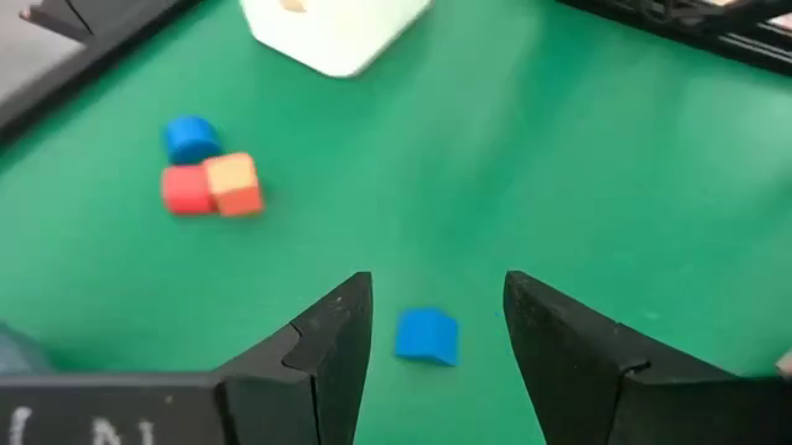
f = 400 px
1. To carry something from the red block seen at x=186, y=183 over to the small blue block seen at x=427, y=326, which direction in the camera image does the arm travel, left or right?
right
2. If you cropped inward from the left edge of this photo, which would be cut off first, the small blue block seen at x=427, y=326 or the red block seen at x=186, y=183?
the red block
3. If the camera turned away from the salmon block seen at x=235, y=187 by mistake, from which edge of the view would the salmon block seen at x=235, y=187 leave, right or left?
left
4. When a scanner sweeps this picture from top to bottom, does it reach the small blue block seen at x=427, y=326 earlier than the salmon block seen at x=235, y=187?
no
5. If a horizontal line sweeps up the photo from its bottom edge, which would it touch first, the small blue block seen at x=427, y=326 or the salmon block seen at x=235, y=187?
the small blue block
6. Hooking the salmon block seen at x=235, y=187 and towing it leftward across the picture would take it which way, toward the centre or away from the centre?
away from the centre
